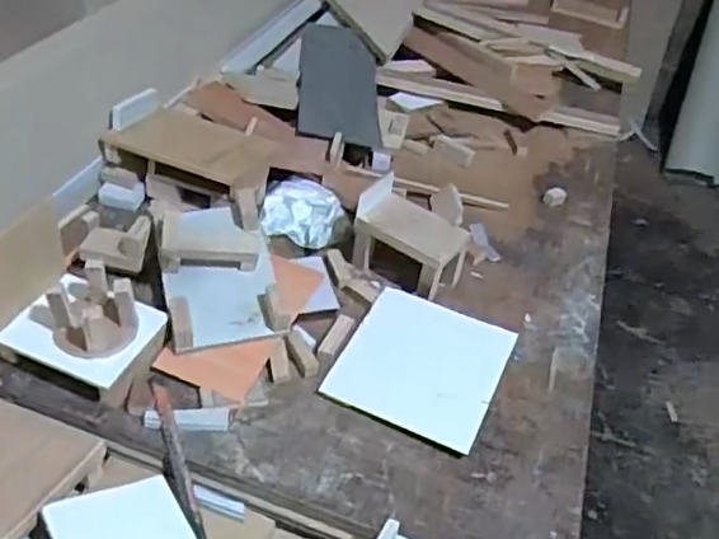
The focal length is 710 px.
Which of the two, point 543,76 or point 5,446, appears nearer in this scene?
point 5,446

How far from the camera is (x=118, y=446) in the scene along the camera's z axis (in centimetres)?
67.4

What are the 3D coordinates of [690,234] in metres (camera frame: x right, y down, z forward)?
(1.207, -0.127, 2.599)

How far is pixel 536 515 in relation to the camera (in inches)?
25.22

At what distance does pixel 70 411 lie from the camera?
652 millimetres

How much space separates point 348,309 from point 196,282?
0.553 ft

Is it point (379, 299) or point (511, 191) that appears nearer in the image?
point (379, 299)

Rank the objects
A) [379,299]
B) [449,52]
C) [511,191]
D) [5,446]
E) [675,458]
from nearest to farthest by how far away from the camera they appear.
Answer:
[5,446] → [379,299] → [511,191] → [449,52] → [675,458]

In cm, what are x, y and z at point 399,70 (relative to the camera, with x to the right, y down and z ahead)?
(6.8, -33.7, 120.9)

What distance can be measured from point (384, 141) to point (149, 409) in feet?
1.778

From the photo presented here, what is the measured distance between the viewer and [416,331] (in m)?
0.772

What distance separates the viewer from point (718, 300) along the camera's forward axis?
7.320 ft

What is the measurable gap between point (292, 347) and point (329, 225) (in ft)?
0.668

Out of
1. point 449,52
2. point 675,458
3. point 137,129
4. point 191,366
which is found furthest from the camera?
point 675,458

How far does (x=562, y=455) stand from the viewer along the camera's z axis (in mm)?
691

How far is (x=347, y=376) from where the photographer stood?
0.724 metres

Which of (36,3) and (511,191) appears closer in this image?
(36,3)

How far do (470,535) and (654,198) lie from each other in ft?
7.810

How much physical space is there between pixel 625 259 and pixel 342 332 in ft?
6.404

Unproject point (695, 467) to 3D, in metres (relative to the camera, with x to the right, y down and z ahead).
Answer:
(0.840, 0.494, 1.781)

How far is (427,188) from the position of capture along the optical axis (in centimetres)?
100.9

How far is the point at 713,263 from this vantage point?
2.448 m

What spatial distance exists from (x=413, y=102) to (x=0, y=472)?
0.825m
